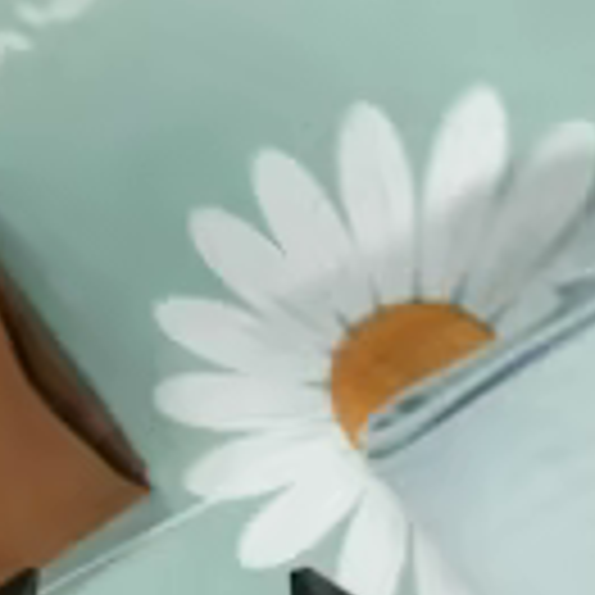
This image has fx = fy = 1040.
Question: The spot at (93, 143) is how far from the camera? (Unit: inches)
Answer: approximately 9.2 in

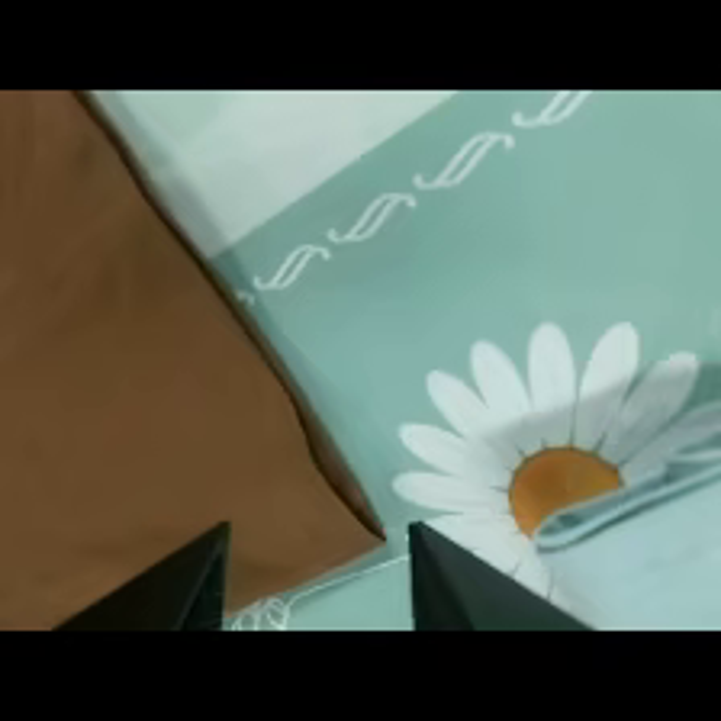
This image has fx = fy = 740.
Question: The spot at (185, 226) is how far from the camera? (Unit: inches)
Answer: approximately 11.2 in

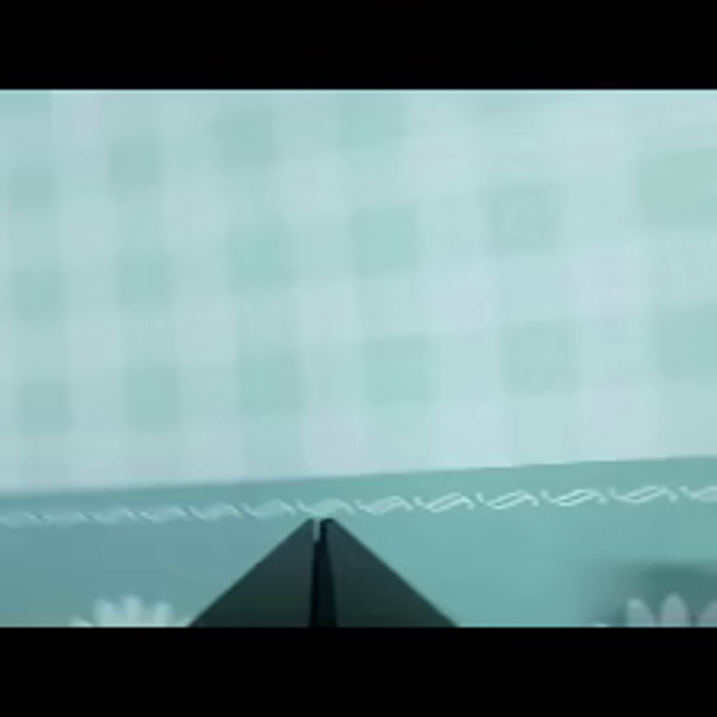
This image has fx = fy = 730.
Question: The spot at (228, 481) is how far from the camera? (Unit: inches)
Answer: approximately 18.4 in

